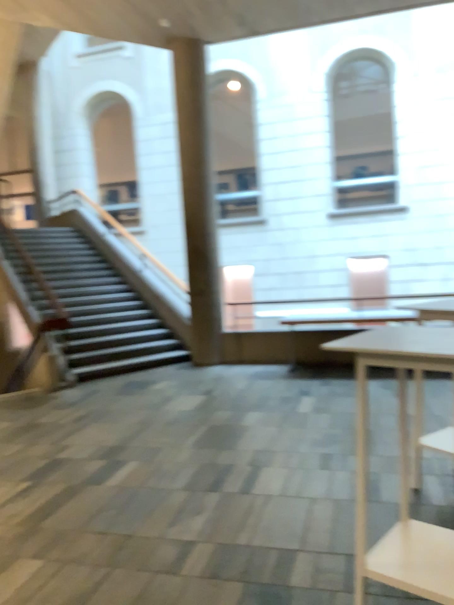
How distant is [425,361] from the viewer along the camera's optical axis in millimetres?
1791

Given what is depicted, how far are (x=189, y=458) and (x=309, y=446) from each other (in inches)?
37.8

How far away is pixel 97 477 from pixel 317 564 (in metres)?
1.86

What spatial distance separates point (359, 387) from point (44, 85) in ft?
9.61

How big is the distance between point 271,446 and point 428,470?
4.13ft

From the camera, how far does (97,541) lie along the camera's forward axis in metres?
2.85

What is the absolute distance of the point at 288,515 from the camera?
3.00 metres

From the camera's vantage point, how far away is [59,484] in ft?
12.0

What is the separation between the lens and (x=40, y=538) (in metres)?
2.93

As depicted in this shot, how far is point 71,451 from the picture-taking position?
14.1ft

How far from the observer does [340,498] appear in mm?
3166

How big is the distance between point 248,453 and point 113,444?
121cm

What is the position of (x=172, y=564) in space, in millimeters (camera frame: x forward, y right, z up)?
(2588, -280, -1339)

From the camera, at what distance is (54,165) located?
10.8 ft

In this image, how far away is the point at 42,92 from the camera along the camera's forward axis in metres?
3.47

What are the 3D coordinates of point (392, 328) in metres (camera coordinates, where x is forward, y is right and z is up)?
(2.03, 0.65, -0.11)

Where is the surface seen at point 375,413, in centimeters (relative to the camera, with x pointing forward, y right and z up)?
(456, 132, -101)
